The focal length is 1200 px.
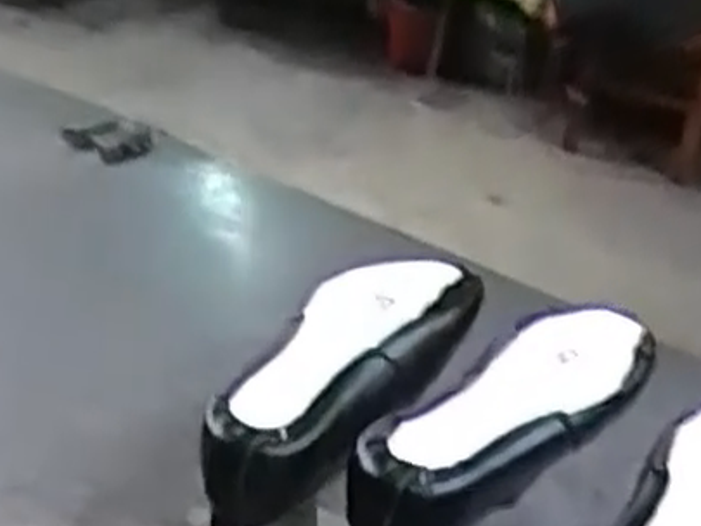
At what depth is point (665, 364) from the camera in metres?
1.145

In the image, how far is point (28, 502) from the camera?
88.7 cm

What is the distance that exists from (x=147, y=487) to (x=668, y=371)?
1.643 ft

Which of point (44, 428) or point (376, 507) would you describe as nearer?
point (376, 507)

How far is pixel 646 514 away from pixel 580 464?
307mm

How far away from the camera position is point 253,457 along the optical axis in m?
0.703

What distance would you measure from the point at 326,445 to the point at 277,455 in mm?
33

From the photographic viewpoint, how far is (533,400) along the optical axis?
0.776 m

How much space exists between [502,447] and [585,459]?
0.294 metres

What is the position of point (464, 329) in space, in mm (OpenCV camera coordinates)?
(79, 47, 846)

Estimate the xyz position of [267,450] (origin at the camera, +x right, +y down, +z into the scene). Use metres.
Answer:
(-0.049, 0.110, 0.702)

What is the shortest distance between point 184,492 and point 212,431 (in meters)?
0.226

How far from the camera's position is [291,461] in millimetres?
705

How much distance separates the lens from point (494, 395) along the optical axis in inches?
30.39

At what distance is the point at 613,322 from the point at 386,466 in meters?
0.231

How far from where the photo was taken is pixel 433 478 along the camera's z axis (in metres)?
0.693

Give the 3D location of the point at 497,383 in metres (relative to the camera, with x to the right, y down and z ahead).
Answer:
(0.095, 0.078, 0.783)

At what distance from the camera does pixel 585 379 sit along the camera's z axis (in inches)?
31.77

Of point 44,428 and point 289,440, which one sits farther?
point 44,428

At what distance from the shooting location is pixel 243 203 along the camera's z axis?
147.3 centimetres
